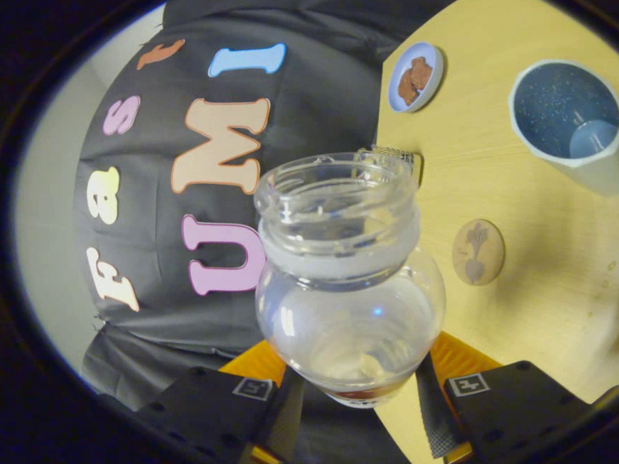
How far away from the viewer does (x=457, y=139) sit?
9.58 inches

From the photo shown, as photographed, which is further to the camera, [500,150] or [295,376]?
[500,150]

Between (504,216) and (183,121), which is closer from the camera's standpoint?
(504,216)

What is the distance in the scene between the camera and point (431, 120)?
0.302m

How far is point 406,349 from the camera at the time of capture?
7.2cm

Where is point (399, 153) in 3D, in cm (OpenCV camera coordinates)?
(14.3, -15.0, 34.4)

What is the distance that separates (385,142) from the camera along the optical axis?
50.4cm

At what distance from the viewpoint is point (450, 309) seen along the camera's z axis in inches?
9.33

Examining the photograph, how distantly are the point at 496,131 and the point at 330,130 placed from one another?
525mm

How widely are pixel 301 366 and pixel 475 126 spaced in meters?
0.317

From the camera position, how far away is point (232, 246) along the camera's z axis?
68.2 cm

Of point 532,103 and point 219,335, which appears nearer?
point 532,103

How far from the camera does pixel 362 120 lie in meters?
0.617

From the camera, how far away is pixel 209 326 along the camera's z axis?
72.7 cm

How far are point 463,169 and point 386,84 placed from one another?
17.08 inches

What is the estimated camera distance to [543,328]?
106mm

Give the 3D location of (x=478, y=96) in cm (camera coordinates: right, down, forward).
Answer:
(19.4, -20.0, 18.3)

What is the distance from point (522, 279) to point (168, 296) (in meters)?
0.942

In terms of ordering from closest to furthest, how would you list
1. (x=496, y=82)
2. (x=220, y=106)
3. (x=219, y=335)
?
(x=496, y=82)
(x=220, y=106)
(x=219, y=335)

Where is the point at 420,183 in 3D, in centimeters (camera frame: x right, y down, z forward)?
(18.2, -9.5, 35.0)

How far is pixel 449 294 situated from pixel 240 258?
0.588m

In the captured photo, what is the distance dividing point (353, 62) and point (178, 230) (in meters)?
0.829

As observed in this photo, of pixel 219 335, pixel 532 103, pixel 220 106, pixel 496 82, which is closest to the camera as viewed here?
pixel 532 103
